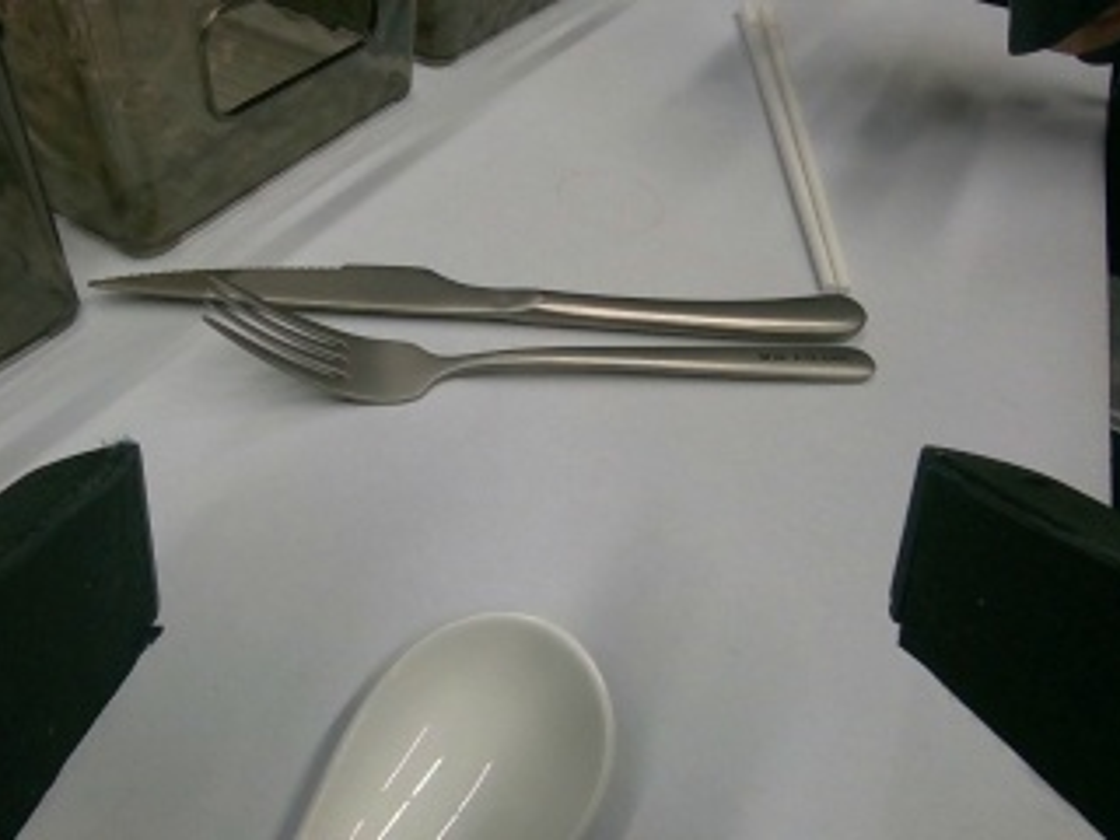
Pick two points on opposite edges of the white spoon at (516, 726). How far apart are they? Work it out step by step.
True size ≈ 5.0 cm
Opposite edges: (348, 726), (614, 726)
Apparent size = 614 − 348 = 266 px
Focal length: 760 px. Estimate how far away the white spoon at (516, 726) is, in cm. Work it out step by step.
Depth = focal length × true size / apparent size = 760 × 5.0 / 266 = 14.3 cm
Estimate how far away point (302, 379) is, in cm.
19.8
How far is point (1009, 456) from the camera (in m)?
0.211
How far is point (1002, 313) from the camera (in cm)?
25.6
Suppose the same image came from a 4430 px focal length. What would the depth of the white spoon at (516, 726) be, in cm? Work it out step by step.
Depth = focal length × true size / apparent size = 4430 × 5.0 / 266 = 83.3 cm
